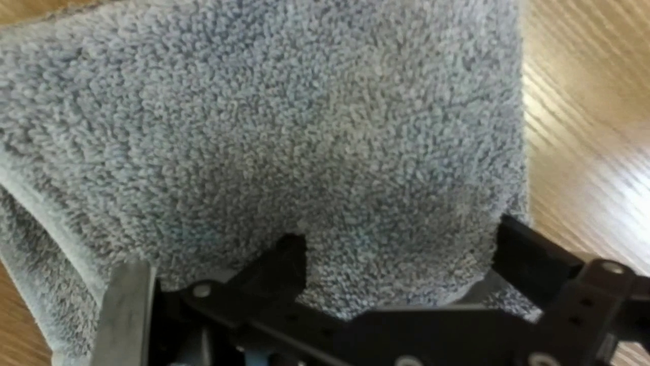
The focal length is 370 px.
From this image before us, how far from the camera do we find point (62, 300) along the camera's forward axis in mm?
147

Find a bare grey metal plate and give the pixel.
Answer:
(124,315)

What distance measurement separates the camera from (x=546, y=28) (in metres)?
0.158

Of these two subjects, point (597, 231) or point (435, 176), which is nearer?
point (435, 176)

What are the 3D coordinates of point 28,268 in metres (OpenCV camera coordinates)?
(-0.113, 0.032, 0.141)

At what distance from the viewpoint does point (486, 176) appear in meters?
0.150

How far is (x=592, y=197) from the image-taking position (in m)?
0.178

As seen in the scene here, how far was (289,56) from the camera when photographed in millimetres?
128

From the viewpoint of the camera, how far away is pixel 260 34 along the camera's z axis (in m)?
0.125

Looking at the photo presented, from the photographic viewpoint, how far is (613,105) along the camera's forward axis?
0.556 ft

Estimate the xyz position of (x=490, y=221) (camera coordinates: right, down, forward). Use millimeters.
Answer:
(68, 15, 155)

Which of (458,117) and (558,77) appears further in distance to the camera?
(558,77)

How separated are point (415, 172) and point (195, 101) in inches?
3.30

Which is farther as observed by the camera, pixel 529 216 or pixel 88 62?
pixel 529 216

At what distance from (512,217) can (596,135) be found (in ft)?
0.205

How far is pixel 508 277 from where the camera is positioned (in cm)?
14.5

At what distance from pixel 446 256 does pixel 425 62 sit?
0.259ft

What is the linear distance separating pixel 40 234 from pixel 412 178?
14.0 centimetres
